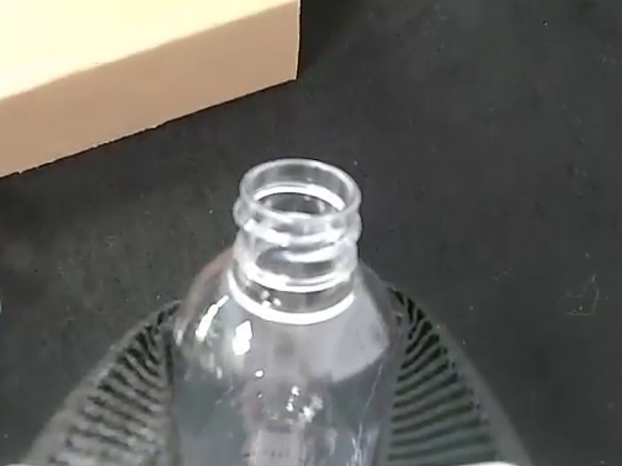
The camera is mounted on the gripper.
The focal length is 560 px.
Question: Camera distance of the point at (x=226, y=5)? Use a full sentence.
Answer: The estimated depth of the point at (x=226, y=5) from the camera is 14.7cm.

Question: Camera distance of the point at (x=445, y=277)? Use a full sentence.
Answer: The estimated depth of the point at (x=445, y=277) from the camera is 19.4cm.

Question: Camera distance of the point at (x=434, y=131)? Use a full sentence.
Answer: The estimated depth of the point at (x=434, y=131) from the camera is 20.0cm.

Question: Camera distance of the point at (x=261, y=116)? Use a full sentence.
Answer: The estimated depth of the point at (x=261, y=116) from the camera is 19.9cm.

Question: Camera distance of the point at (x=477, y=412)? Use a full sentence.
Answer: The estimated depth of the point at (x=477, y=412) from the camera is 9.2cm.

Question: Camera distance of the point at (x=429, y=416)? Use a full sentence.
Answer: The estimated depth of the point at (x=429, y=416) from the camera is 9.3cm.

